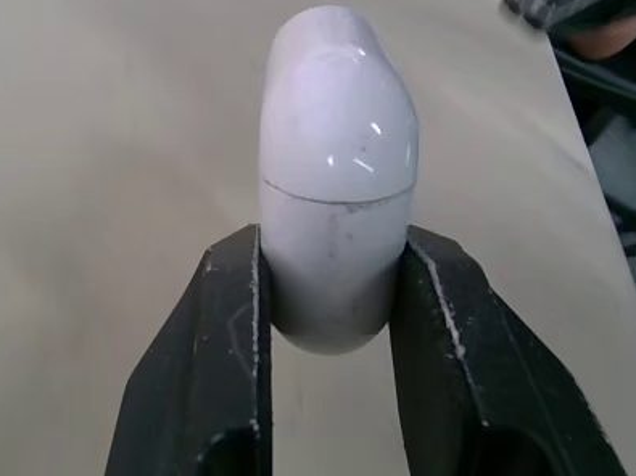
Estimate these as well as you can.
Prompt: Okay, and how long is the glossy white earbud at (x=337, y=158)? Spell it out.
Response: Five centimetres.

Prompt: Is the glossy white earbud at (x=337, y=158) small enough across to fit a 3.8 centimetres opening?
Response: Yes.

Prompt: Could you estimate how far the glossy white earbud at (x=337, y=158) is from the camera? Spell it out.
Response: Seven centimetres.

